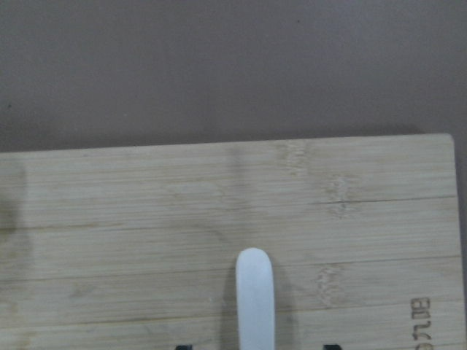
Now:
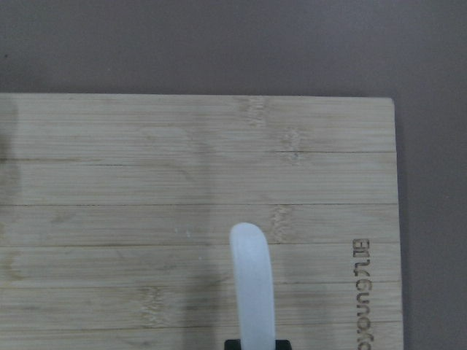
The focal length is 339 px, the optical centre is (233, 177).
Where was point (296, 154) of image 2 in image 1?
[344, 205]
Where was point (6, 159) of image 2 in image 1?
[16, 228]
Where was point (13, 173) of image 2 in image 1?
[24, 244]
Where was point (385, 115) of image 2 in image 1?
[443, 154]
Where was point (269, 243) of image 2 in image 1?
[315, 309]
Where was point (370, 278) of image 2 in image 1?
[431, 342]
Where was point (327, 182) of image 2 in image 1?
[380, 236]
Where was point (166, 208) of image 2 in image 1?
[198, 275]
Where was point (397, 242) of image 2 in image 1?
[460, 299]
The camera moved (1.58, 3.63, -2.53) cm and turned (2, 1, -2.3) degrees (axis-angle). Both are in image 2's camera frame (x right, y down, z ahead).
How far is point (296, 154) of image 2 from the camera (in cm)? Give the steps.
Same point in image 1: (344, 205)
Lens distortion: small
Corrected for the turn = (344, 205) rotated by (-2, -1, 2.3) degrees = (336, 221)
Disparity in y = 221 − 154 = 67 px
Pixels from centre = 221 − 177 = 44 px
Depth = (focal length × move down − pixels from centre × move ahead) / disparity = (339 × 3.63 − 44 × (-2.53)) / 67 = (1230.57 − (-111.32)) / 67 = 1341.89 / 67 = 20.0 cm
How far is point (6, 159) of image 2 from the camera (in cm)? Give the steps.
Same point in image 1: (16, 228)
Lens distortion: small
Corrected for the turn = (16, 228) rotated by (-2, -1, 2.3) degrees = (4, 232)
Disparity in y = 232 − 159 = 73 px
Pixels from centre = 232 − 177 = 55 px
Depth = (focal length × move down − pixels from centre × move ahead) / disparity = (339 × 3.63 − 55 × (-2.53)) / 73 = (1230.57 − (-139.15)) / 73 = 1369.72 / 73 = 18.8 cm
